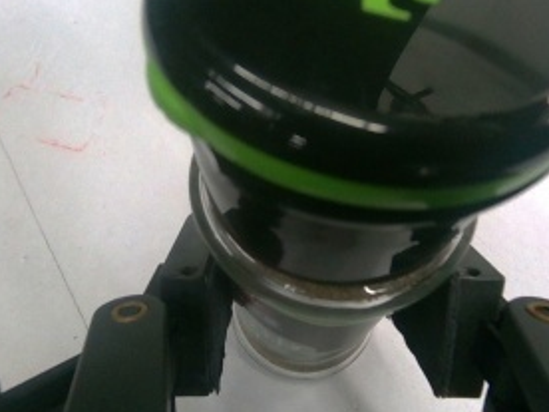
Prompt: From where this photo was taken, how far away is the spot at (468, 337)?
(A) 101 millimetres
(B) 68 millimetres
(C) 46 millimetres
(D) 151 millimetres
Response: B

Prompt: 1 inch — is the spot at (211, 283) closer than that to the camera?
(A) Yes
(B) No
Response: B

